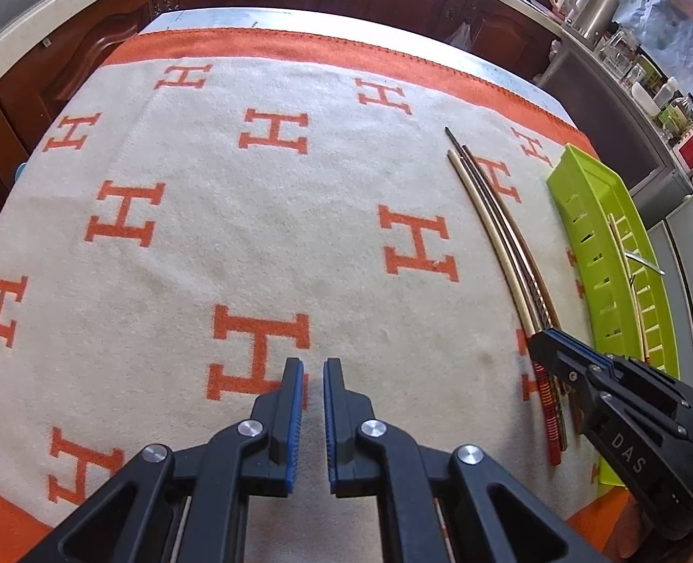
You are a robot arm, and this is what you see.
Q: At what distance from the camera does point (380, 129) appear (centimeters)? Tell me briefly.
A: The distance from the camera to point (380, 129) is 21.6 cm.
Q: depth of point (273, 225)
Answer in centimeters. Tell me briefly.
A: Along the camera's viewing axis, point (273, 225) is 16.4 cm out.
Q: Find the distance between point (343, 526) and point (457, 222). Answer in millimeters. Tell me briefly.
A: The distance of point (343, 526) from point (457, 222) is about 188 mm.
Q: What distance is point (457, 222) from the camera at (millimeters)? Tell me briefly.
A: Point (457, 222) appears at a camera distance of 197 mm.
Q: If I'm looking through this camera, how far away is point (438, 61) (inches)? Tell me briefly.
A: The depth of point (438, 61) is 12.3 in.
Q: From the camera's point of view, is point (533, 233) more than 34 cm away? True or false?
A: false
